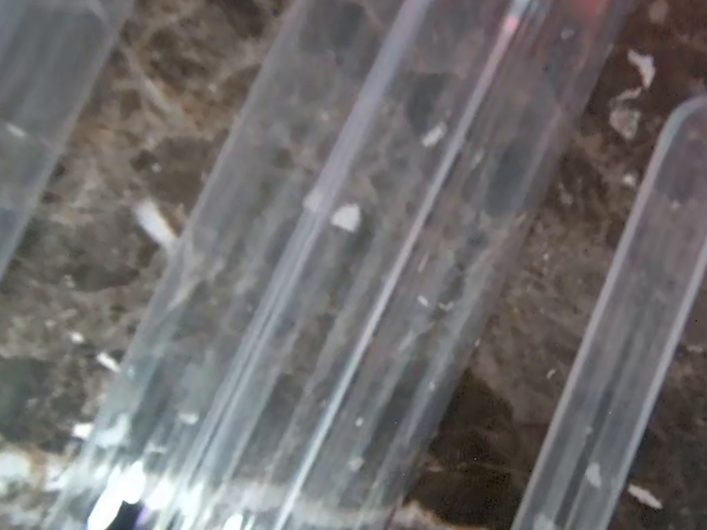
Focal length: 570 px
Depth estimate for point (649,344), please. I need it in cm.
8.8 centimeters
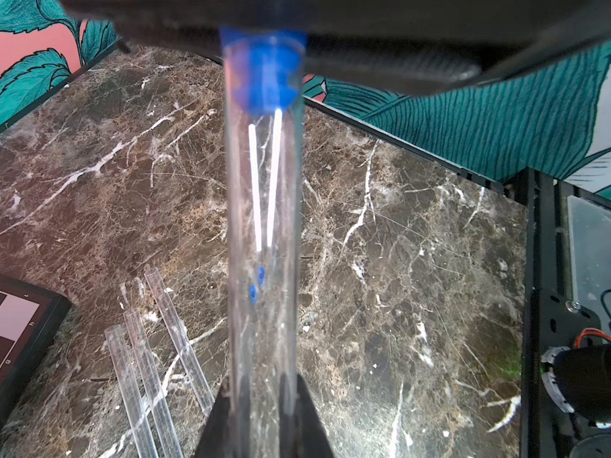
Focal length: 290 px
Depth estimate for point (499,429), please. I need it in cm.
34.2 centimeters
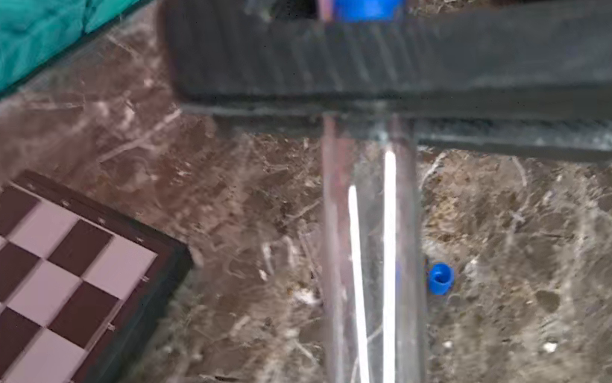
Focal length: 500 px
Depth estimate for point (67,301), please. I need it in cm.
34.4 centimeters
